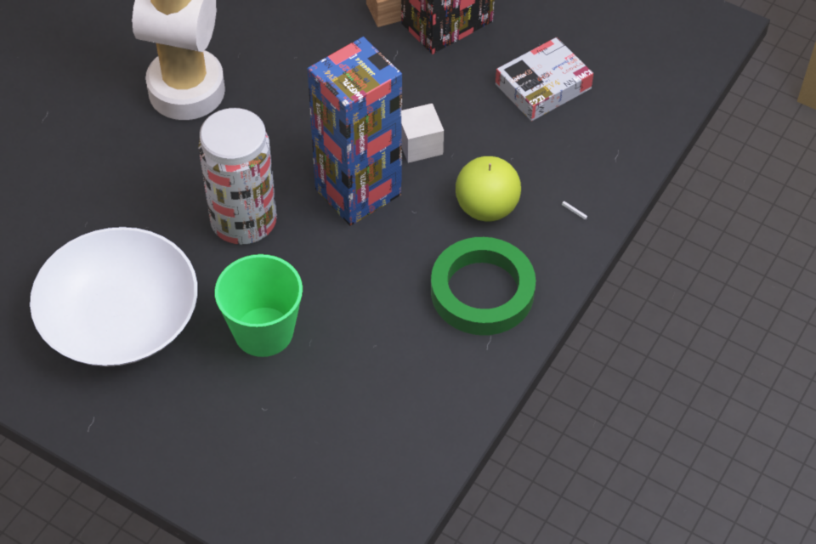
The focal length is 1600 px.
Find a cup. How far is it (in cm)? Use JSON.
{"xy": [260, 302], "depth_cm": 167.7}
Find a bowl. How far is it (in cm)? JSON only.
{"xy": [114, 296], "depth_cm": 169.0}
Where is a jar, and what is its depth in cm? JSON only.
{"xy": [237, 175], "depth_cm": 163.1}
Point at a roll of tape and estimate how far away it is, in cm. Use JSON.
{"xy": [479, 316], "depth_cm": 165.5}
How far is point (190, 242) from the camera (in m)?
1.736
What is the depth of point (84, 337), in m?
1.660
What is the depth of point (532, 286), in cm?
167.7
